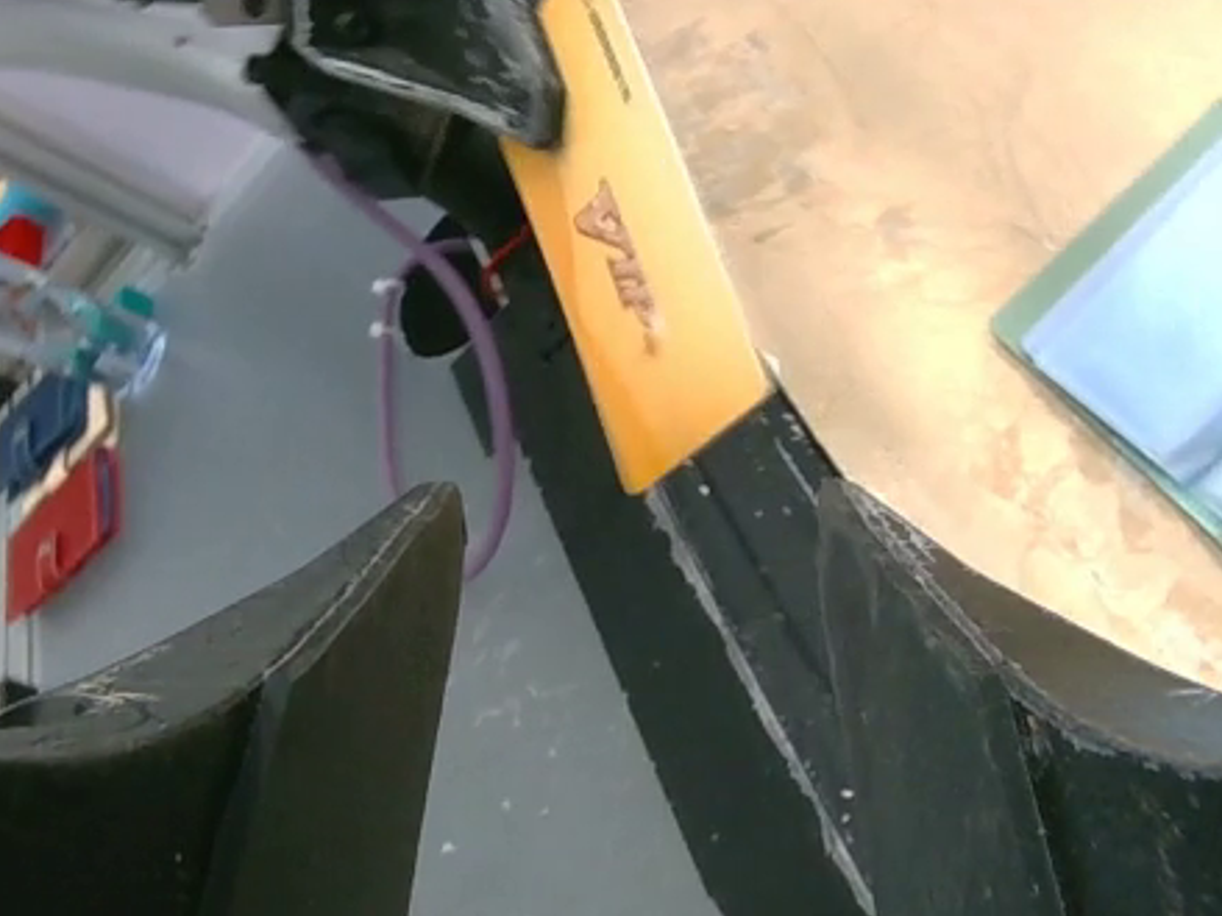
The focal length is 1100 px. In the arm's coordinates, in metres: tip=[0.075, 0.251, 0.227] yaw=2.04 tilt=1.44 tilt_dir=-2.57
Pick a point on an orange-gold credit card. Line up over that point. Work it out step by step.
Orange-gold credit card: at (624, 235)
Spot straight below the gripper: (1131, 751)
Gap right in the picture: about -0.009 m
Gap up in the picture: about 0.055 m
Picture right, in the arm's axes = (cos(yaw), sin(yaw)) = (cos(2.04), sin(2.04)) = (-0.452, 0.892)
Picture up, in the arm's axes = (-sin(yaw), cos(yaw)) = (-0.892, -0.452)
Move = gap right * picture right + gap up * picture up = -0.009 * (-0.452, 0.892) + 0.055 * (-0.892, -0.452) = (-0.045, -0.033) m
Target = tip + move = (0.075, 0.251) + (-0.045, -0.033) = (0.030, 0.218) m
Distance to move = sqrt((-0.045)^2 + (-0.033)^2) = 0.056 m
Lined up before moving (within 0.02 m)? 0.056 >= 0.02, so no
